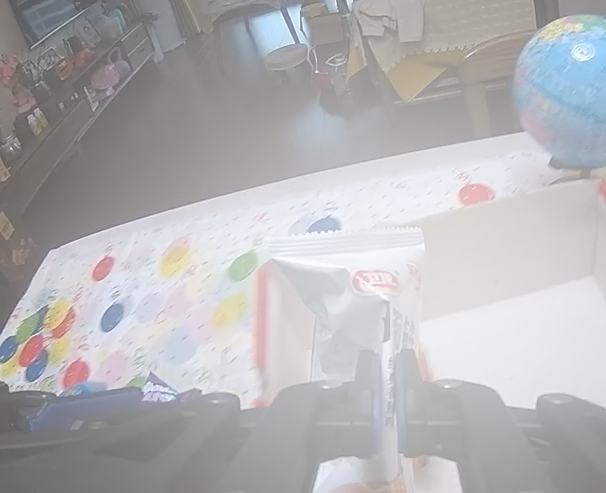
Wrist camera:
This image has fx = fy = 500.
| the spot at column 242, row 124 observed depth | 272 cm |
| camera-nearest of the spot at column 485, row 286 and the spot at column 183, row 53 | the spot at column 485, row 286 |
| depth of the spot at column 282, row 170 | 222 cm |
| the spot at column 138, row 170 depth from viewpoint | 272 cm |
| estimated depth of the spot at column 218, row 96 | 319 cm |
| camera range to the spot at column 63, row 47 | 343 cm |
